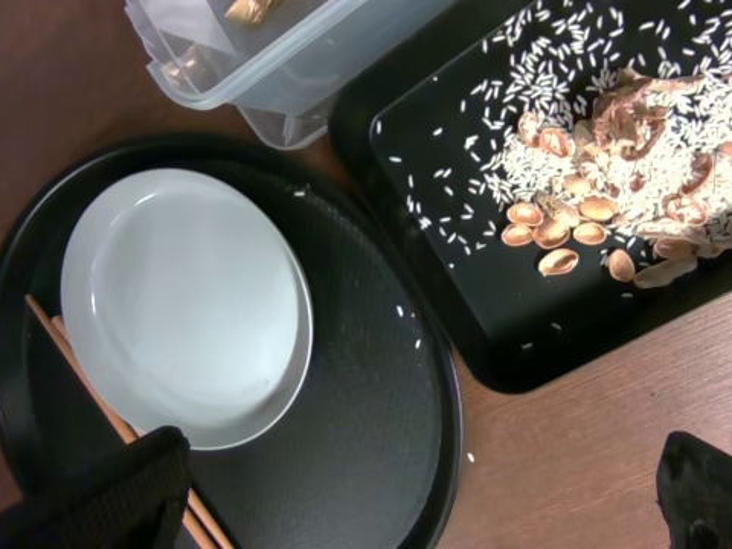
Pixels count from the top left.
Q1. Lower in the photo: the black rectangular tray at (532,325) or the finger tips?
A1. the finger tips

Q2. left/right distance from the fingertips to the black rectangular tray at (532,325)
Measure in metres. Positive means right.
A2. 0.065

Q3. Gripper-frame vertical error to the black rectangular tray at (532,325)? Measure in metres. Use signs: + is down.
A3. 0.079

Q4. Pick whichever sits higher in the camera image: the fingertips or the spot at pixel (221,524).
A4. the fingertips

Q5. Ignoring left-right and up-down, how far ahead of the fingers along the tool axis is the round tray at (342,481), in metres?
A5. 0.176

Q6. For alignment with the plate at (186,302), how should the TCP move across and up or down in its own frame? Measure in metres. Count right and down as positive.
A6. -0.164, 0.089

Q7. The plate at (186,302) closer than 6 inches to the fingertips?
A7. no

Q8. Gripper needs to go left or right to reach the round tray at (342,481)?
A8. left

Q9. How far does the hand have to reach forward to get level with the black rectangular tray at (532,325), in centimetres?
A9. 18.3

